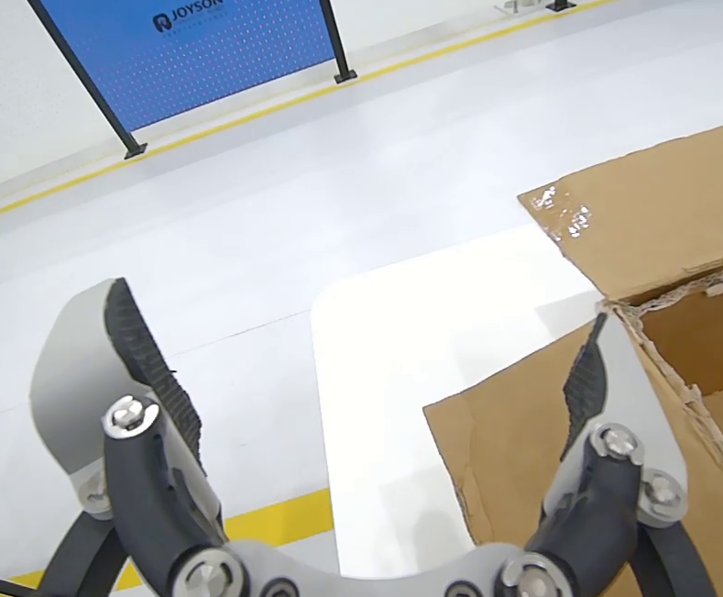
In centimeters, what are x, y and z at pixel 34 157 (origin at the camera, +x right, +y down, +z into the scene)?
(-203.9, -87.9, 266.2)

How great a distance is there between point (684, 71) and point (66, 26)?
307.8 cm

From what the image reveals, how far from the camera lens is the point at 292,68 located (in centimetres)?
259.9

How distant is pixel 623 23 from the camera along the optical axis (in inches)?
91.58

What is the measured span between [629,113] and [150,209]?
2.235 m

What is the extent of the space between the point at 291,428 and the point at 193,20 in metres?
2.308

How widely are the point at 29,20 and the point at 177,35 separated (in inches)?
29.47

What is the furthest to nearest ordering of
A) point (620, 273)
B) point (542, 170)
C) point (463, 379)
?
point (542, 170)
point (463, 379)
point (620, 273)

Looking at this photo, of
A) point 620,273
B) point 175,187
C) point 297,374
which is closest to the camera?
point 620,273

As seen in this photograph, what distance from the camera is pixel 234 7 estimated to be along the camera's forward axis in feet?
7.666

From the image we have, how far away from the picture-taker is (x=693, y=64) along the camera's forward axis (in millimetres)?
1892

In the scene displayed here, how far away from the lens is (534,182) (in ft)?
5.297

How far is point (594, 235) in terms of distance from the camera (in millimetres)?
266

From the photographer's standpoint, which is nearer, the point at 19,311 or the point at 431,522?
the point at 431,522

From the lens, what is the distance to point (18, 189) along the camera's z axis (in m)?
2.777

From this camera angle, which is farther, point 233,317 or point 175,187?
point 175,187

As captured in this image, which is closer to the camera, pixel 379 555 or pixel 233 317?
pixel 379 555

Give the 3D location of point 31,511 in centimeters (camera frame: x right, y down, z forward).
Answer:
(-95.0, 61.1, 122.1)

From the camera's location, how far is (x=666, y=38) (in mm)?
2111

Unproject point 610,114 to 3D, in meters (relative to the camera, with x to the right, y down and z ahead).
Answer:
(1.043, -0.771, 1.788)

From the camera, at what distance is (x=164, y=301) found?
1.690 metres

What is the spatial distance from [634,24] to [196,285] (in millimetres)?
2648

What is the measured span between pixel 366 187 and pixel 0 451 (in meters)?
1.615
